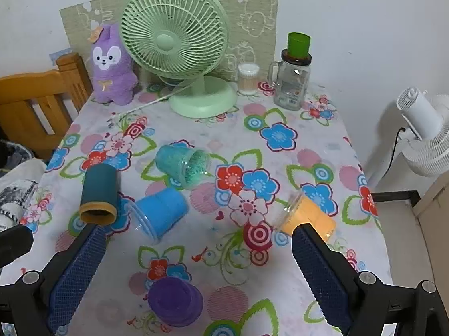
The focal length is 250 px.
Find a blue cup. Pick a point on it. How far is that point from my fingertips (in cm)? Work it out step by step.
Where the fingertips would meet: at (200, 225), depth ~ 12.9 cm
Blue cup: at (156, 212), depth ~ 35.7 cm
Forward = object depth - fingertip depth = 35.7 - 12.9 = 22.8 cm
Right of the fingertips ~ -6.3 cm
Down from the fingertips ~ 4.4 cm
Total distance = sqrt(forward**2 + right**2 + down**2) = sqrt(22.8**2 + (-6.3)**2 + 4.4**2) = 24.1 cm
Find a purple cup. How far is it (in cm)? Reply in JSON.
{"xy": [174, 300], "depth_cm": 25.1}
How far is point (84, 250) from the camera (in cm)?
8.6
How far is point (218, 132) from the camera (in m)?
0.551
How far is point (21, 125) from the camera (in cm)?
84.2
